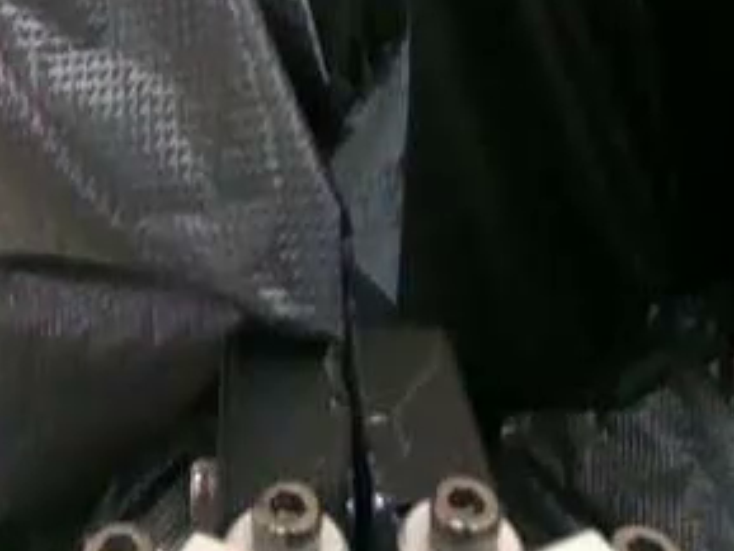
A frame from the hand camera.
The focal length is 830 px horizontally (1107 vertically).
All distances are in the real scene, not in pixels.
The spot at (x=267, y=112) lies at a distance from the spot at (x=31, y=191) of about 35 mm.
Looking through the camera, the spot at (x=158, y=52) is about 109 mm away.
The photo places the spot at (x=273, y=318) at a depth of 109 mm.
